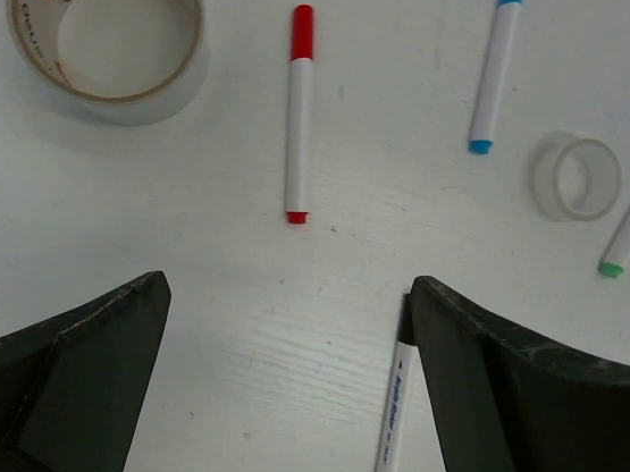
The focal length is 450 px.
nearer item, the surface at (x=544, y=435) vs the surface at (x=442, y=310):
The surface at (x=544, y=435).
direct distance the surface at (x=118, y=182)–the surface at (x=283, y=57):
117 mm.
Euclidean the surface at (x=425, y=61)–the surface at (x=628, y=361):
245 mm.
the surface at (x=628, y=361) depth (from camera):
308 mm.
Distance (the surface at (x=442, y=310), the surface at (x=544, y=435)):
51 mm.
distance from camera to the surface at (x=283, y=57):
255 mm.
sensor-to-surface at (x=425, y=61) distance:
271 mm.
the surface at (x=118, y=182) observed depth:
242 mm.
